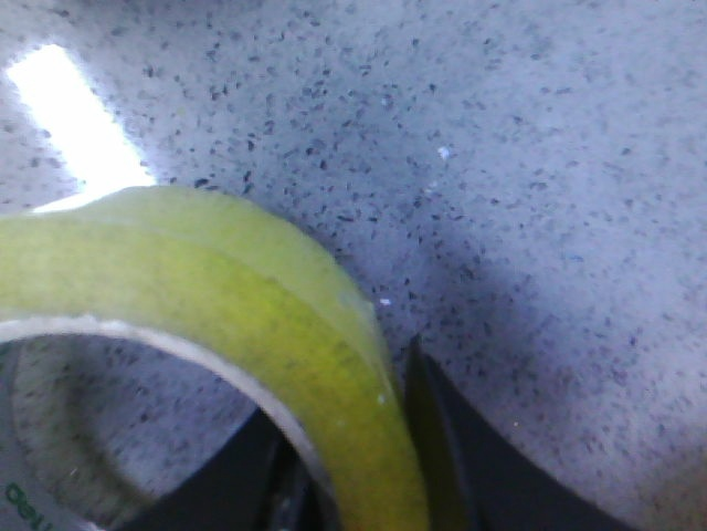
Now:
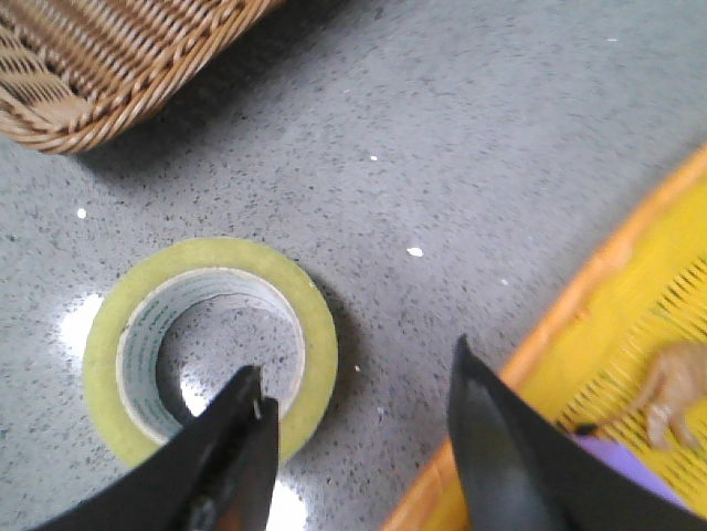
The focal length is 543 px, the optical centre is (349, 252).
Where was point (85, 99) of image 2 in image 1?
out of view
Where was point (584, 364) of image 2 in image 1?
out of view
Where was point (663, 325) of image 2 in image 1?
out of view
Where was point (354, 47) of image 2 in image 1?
out of view
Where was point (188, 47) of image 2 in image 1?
out of view
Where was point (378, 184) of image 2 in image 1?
[549, 108]
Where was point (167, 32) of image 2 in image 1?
out of view
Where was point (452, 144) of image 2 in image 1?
[697, 67]
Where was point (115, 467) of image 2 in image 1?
out of view
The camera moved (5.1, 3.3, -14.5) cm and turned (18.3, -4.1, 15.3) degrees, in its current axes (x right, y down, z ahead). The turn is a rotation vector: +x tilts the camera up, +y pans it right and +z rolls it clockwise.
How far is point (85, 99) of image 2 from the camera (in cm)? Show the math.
In image 1: out of view, so can't triangulate
Depth ≈ 29.4 cm
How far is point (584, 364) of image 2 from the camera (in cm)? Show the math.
In image 1: out of view, so can't triangulate
Depth ≈ 26.9 cm
